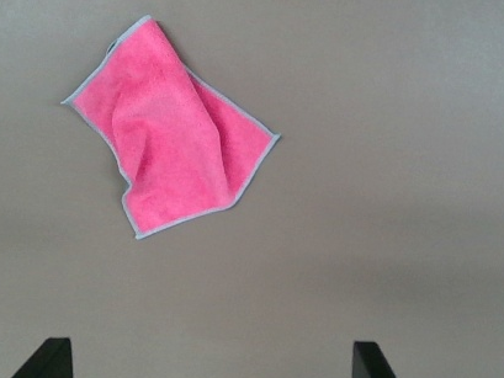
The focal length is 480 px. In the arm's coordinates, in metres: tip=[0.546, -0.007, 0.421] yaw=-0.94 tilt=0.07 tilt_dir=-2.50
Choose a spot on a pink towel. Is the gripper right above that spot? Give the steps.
Pink towel: pixel (189, 150)
Spot straight below the gripper: (235, 163)
Gap right in the picture ~ -0.055 m
Gap up in the picture ~ 0.018 m
Picture right, in the arm's axes = (cos(yaw), sin(yaw)) = (cos(-0.94), sin(-0.94)) = (0.590, -0.808)
Picture up, in the arm's axes = (-sin(yaw), cos(yaw)) = (0.808, 0.590)
Move = gap right * picture right + gap up * picture up = -0.055 * (0.590, -0.808) + 0.018 * (0.808, 0.590) = (-0.018, 0.055) m
New position = tip + move = (0.546, -0.007) + (-0.018, 0.055) = (0.528, 0.048) m
Distance to move = sqrt((-0.018)**2 + 0.055**2) = 0.058 m
Lined up (within 0.02 m)? 0.058 >= 0.02, so no
